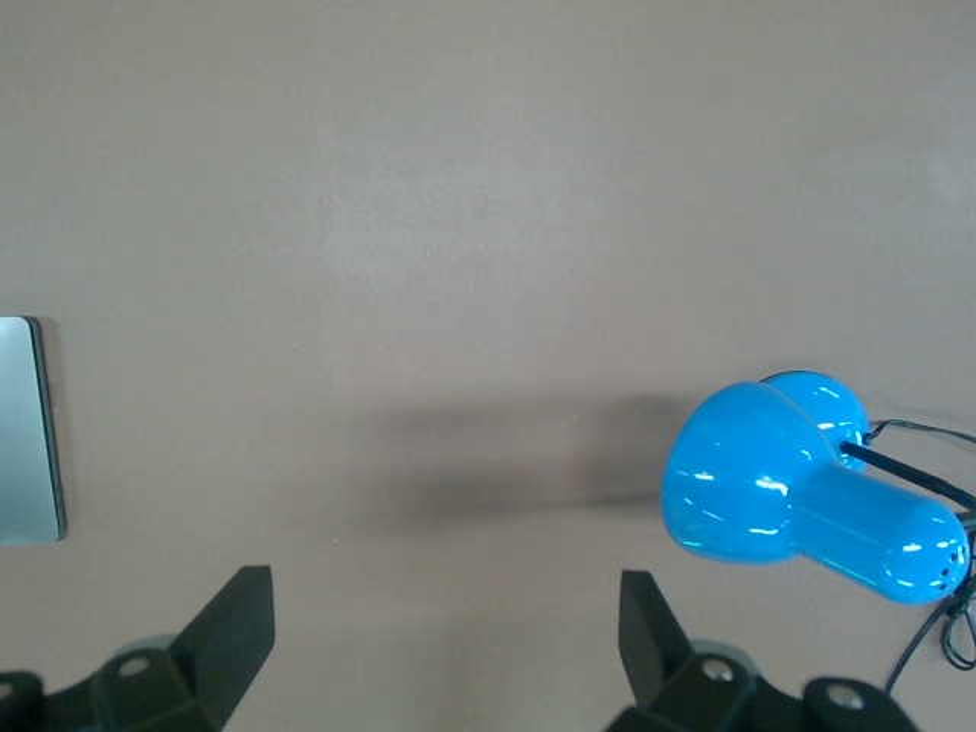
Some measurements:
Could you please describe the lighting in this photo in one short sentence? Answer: The lighting is fairly soft and even, with bright reflections on the glossy surfaces and some soft shadows.
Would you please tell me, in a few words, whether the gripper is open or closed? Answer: The gripper is open.
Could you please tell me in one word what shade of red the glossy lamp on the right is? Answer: Blue
How distant is the lamp at (807,497) from the gripper fingertips? In cm, please. Answer: 23.0
